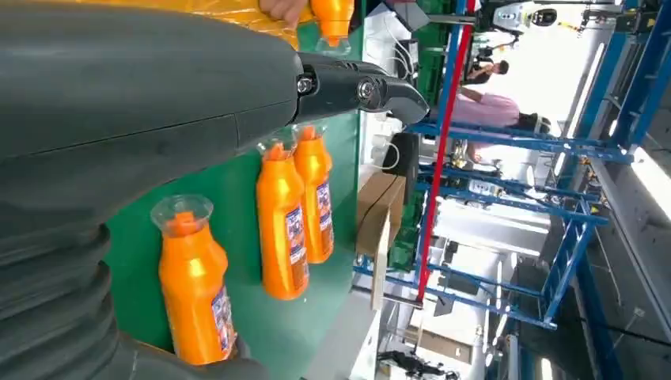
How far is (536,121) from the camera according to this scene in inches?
104.12

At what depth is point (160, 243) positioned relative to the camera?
1.306 feet

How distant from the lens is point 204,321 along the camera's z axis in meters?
0.394

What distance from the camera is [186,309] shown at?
1.250ft

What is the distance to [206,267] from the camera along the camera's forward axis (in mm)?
385

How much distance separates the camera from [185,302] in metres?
0.377

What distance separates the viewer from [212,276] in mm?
390

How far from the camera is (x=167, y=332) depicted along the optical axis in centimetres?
43.5

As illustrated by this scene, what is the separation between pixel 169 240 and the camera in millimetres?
366
